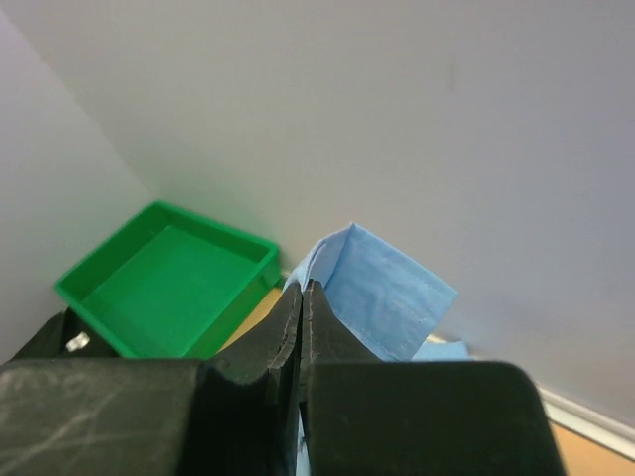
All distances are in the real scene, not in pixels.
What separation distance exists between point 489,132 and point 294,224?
0.292 metres

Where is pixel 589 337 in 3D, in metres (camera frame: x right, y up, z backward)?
(0.218, -0.078, -0.312)

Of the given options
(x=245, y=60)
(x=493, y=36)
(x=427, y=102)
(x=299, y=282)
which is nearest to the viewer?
(x=299, y=282)

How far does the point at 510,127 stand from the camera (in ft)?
0.742

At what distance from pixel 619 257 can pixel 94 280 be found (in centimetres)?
76.6

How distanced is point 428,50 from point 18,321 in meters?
0.755

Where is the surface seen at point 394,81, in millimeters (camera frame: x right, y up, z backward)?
(48, 103, -252)

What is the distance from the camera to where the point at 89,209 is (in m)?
0.698

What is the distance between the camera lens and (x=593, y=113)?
0.193 meters

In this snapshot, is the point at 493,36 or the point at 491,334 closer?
the point at 493,36

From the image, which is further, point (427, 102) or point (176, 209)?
point (176, 209)

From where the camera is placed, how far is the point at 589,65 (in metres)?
0.180

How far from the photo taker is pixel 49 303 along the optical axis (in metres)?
0.681

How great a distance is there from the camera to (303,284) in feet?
0.464

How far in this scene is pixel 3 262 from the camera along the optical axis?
62.0 cm

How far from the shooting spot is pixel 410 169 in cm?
30.1

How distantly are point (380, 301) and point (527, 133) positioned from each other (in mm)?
136

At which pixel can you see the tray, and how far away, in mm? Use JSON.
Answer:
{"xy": [100, 293], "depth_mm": 707}
